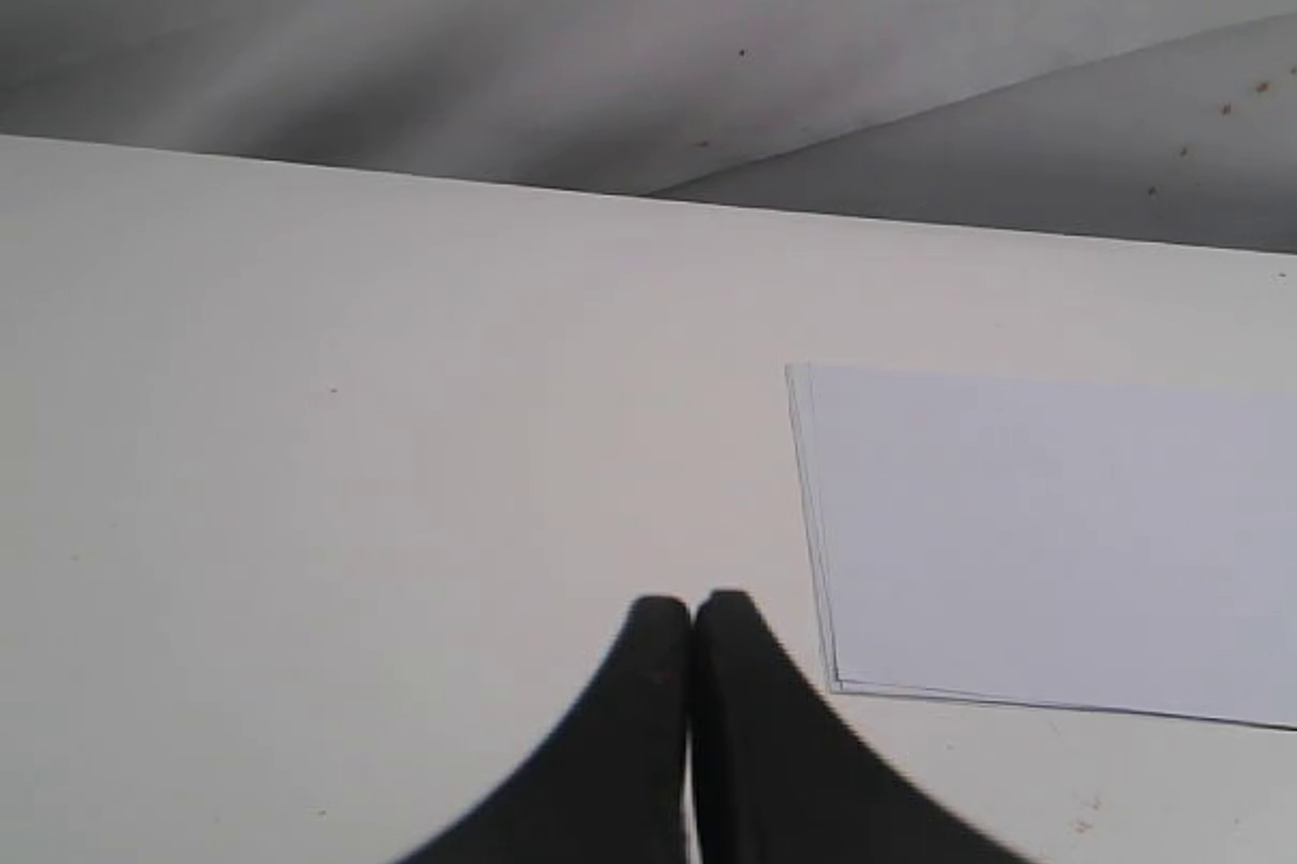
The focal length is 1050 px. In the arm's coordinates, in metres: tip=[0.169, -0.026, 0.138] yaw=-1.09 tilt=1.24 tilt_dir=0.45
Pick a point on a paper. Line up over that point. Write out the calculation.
Paper: pixel (1094, 541)
Going straight down, the gripper lands: below the image
Offset right in the image ≈ 0.181 m
Offset up in the image ≈ 0.228 m
Image right, in the arm's axes = (cos(yaw), sin(yaw)) = (cos(-1.09), sin(-1.09)) = (0.462, -0.887)
Image up, in the arm's axes = (-sin(yaw), cos(yaw)) = (0.887, 0.462)
Move = offset right * image right + offset up * image up = 0.181 * (0.462, -0.887) + 0.228 * (0.887, 0.462) = (0.286, -0.055) m
Goal = tip + move = (0.169, -0.026) + (0.286, -0.055) = (0.455, -0.081) m
Length of the move = sqrt(0.286^2 + (-0.055)^2) = 0.291 m
Lined up to begin with (within 0.02 m)? 0.291 >= 0.02, so no
